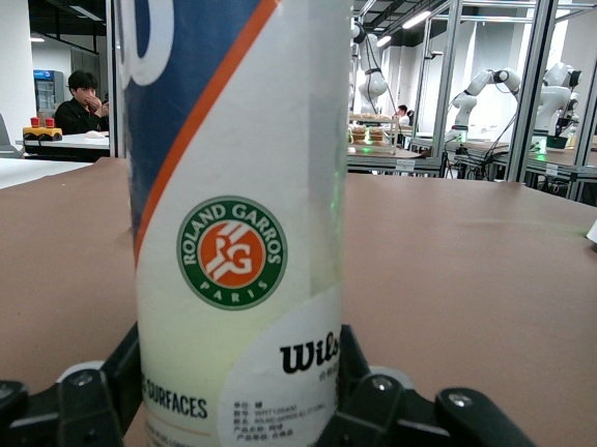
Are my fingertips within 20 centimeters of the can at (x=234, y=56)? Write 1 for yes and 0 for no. 1
